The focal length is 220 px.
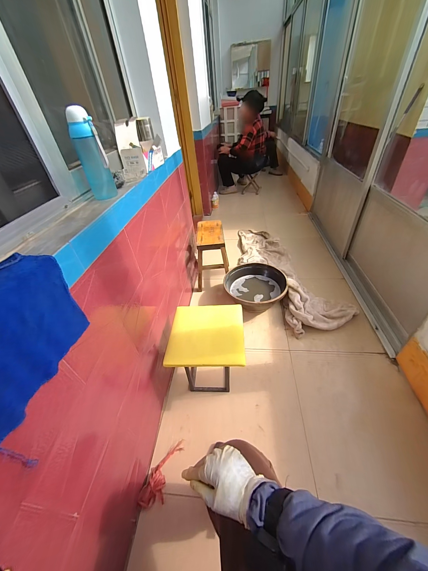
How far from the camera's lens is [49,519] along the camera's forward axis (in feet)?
1.349

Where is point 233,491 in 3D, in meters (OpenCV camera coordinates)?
(0.033, 0.349, 0.382)

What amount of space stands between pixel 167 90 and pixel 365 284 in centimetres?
152.4

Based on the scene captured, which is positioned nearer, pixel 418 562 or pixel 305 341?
pixel 418 562

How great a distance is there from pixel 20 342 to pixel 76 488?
36.4 cm

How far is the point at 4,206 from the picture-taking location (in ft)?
1.587

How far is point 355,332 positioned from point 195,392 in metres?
0.897

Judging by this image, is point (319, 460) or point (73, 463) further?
point (319, 460)

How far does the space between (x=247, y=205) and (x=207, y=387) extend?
223.9 cm

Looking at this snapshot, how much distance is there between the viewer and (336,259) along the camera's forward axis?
66.65 inches

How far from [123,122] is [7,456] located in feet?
3.284

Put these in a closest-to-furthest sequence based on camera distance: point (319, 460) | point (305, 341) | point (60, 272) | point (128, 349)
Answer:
1. point (60, 272)
2. point (128, 349)
3. point (319, 460)
4. point (305, 341)

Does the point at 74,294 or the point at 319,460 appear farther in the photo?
the point at 319,460

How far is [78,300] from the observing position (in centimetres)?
49.4

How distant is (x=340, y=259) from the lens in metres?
1.675

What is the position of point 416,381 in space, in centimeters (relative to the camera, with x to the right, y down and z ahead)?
(83.9, 39.5, 92.9)

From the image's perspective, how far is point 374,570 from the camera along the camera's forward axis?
0.793 ft

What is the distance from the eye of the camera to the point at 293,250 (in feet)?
6.442

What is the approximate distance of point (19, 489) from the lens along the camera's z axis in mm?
360

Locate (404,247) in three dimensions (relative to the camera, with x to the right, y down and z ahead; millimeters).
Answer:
(933, -188, 1097)

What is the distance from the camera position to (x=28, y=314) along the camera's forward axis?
0.377 metres

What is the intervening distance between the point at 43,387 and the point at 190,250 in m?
1.274

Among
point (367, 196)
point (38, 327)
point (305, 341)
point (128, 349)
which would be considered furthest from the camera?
point (367, 196)
